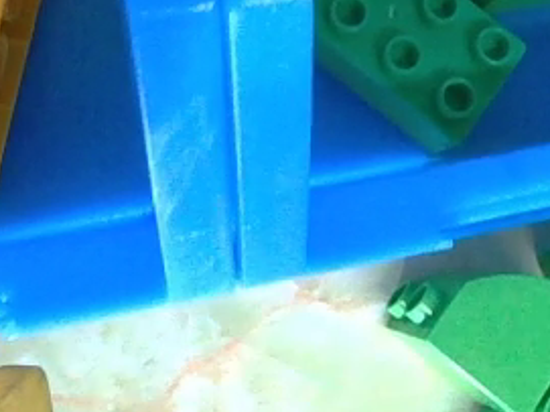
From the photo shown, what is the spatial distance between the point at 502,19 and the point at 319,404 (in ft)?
0.366

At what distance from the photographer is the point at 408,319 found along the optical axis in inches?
7.59

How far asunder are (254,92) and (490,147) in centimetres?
12.2

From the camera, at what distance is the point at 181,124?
105 millimetres

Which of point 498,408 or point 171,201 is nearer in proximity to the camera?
point 171,201

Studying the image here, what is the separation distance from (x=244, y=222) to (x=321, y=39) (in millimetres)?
71

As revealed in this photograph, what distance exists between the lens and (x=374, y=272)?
206 mm

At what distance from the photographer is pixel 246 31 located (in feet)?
0.311

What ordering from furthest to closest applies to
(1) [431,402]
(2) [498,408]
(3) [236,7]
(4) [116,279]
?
1. (1) [431,402]
2. (2) [498,408]
3. (4) [116,279]
4. (3) [236,7]

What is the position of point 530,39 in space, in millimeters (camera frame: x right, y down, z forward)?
(70, -45, 212)

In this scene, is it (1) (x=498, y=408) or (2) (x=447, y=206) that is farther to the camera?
(1) (x=498, y=408)

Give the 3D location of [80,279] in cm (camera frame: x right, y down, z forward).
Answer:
(-3.4, 1.2, 14.3)

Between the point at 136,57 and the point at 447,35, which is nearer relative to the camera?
the point at 136,57

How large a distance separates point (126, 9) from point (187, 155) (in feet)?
0.083

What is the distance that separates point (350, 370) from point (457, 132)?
0.213ft

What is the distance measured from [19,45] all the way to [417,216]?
0.102 meters

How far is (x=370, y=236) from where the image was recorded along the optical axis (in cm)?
14.9

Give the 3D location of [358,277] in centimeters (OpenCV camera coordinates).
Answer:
(2.1, 1.8, 20.6)

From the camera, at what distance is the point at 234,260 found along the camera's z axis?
138 millimetres

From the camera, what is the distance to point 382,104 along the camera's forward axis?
0.642ft

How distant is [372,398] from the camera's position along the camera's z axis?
0.205 metres

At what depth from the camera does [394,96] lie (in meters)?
0.186

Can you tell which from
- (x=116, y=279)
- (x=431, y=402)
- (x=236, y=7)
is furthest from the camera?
(x=431, y=402)
